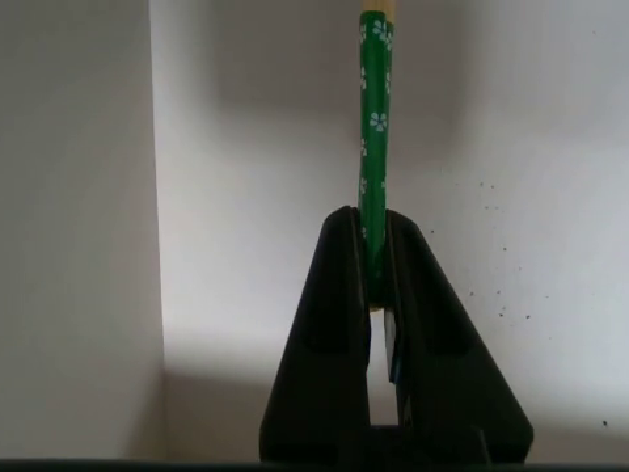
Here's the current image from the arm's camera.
Quick sanity check: the point at (256, 119) more than 40 cm out from the camera? (Y/N) Answer: N.
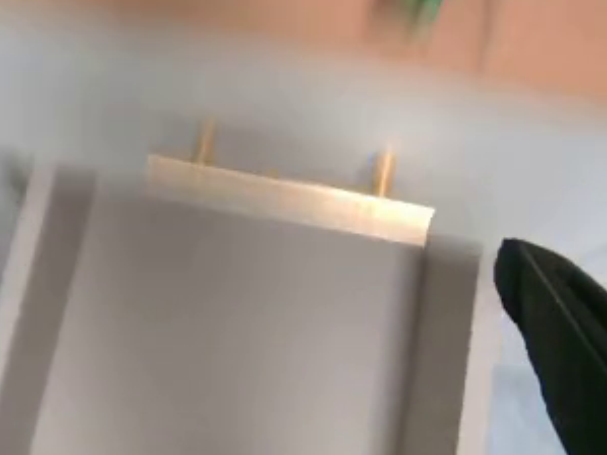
Quick sanity check: the point at (35, 423) more than 32 cm out from the camera? (Y/N) Answer: Y.
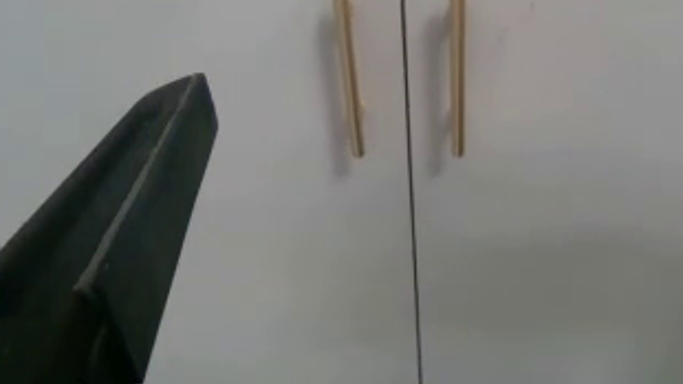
Quick sanity check: the point at (386, 115) more than 20 cm out from the camera? (Y/N) Answer: Y.
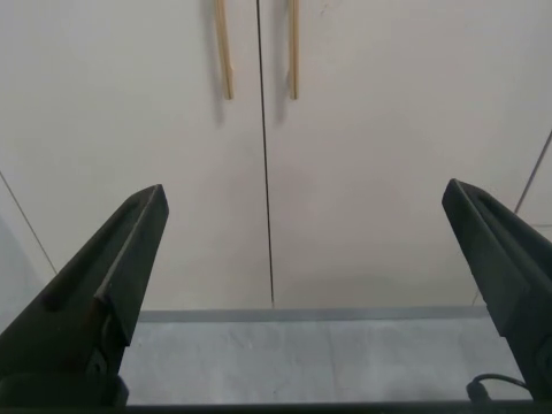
Quick sanity check: the point at (166, 366) more than 30 cm out from the camera? (Y/N) Answer: Y.
